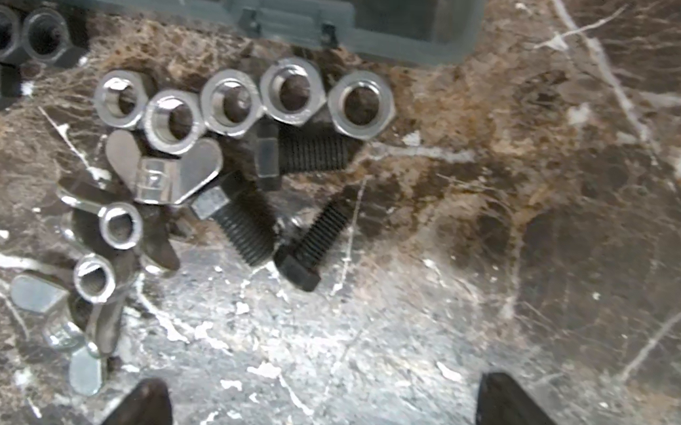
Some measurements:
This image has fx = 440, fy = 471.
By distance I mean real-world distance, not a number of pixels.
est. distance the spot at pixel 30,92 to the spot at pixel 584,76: 8.9 inches
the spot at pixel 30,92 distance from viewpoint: 7.2 inches
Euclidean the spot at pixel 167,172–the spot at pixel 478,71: 4.9 inches
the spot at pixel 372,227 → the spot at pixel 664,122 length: 4.4 inches
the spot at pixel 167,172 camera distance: 6.6 inches
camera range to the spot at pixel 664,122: 6.4 inches
